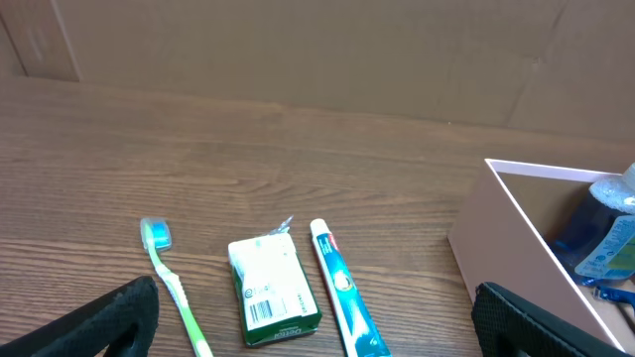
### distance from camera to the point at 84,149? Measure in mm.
414

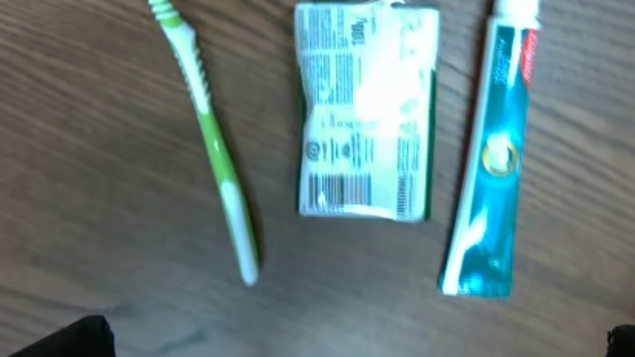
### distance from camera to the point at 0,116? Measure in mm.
231

